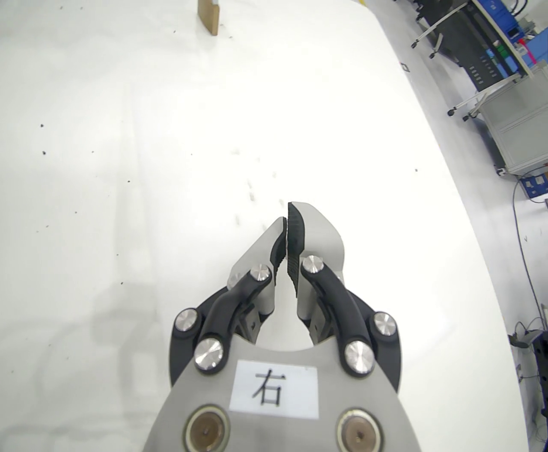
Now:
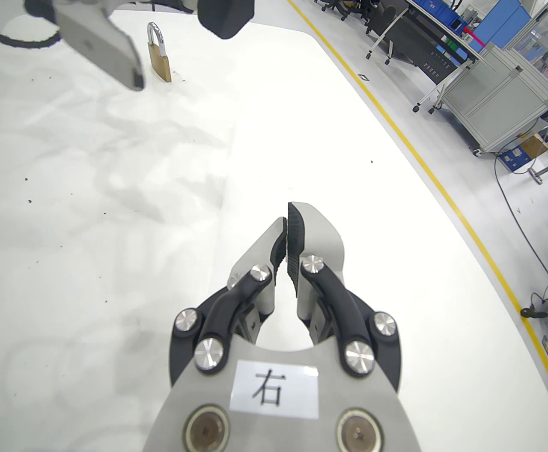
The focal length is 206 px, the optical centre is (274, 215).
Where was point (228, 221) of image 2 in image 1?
[261, 213]
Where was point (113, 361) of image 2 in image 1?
[123, 349]
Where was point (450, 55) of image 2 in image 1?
[498, 63]
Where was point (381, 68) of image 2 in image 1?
[424, 61]
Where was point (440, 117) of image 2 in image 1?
[472, 127]
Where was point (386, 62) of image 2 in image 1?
[430, 56]
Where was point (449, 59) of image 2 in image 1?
[496, 67]
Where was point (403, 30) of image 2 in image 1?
[457, 25]
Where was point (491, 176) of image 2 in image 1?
[508, 198]
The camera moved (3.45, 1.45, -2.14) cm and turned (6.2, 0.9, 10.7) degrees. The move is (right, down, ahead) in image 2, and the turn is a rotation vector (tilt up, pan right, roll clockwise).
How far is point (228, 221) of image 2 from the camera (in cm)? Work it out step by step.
In image 1: (261, 213)
Lens distortion: small
With the camera's turn undone = (261, 213) rotated by (-6.2, -0.9, -10.7) degrees = (260, 238)
Parallax in x = 260 - 228 = 32 px
Pixels from centre = 260 - 274 = -14 px
Depth = (focal length * move right - pixels from centre * move ahead) / parallax = (206 * 3.45 - (-14) * (-2.14)) / 32 = (710.7 - 29.96) / 32 = 680.74 / 32 = 21.3 cm
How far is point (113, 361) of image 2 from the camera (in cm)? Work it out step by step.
In image 1: (123, 349)
Lens distortion: too large to triangulate
Depth ~ 13.9 cm
